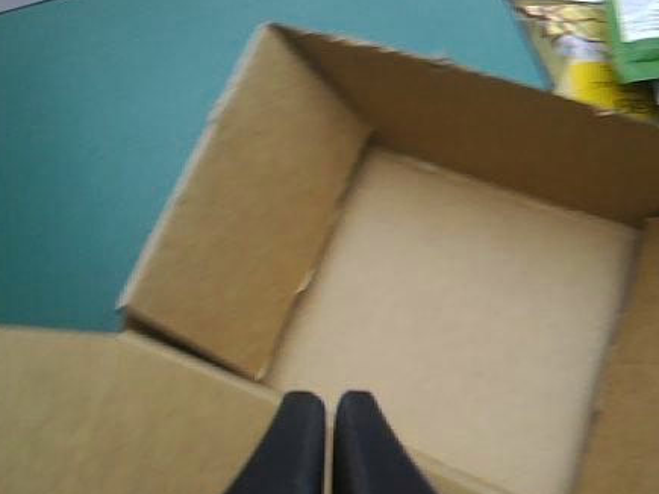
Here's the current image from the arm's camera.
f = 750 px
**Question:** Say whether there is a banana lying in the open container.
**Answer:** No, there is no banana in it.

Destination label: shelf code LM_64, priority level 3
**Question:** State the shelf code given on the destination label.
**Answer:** The shelf code is LM_64.

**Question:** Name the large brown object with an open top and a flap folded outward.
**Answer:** A cardboard box

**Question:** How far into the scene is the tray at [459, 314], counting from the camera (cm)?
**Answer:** About 44.4 cm

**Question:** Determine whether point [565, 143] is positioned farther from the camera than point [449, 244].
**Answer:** No

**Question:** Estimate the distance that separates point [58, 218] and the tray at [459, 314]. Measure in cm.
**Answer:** About 26.9 cm

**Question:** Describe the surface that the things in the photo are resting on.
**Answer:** They are resting on a plain teal surface.

